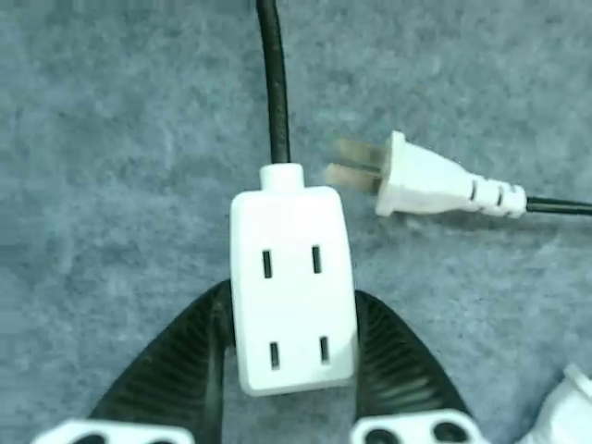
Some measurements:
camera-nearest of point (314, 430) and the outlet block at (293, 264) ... The outlet block at (293, 264).
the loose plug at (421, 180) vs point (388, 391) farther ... The loose plug at (421, 180).
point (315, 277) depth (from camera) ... 0.113 metres.
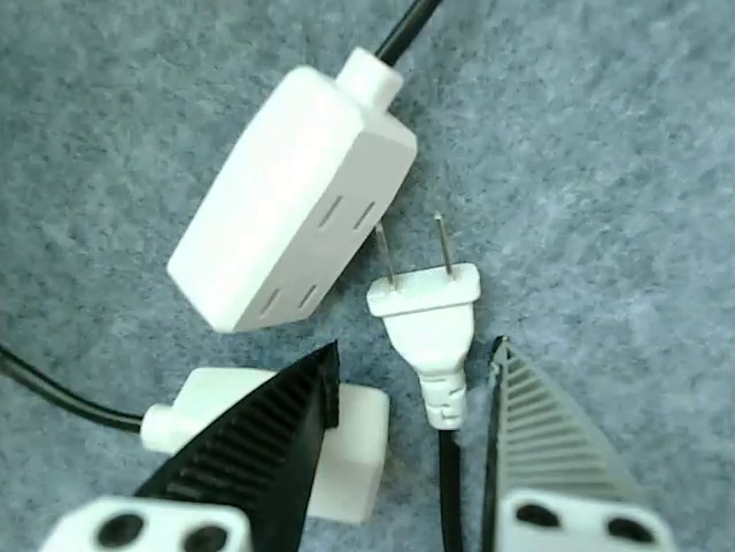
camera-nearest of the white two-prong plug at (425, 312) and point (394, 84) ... Point (394, 84).
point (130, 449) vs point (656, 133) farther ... Point (130, 449).
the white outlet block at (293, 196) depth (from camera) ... 0.095 metres.
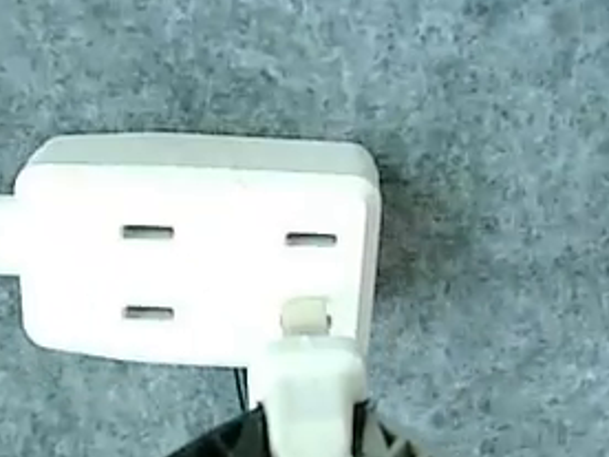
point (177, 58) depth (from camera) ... 0.162 metres.
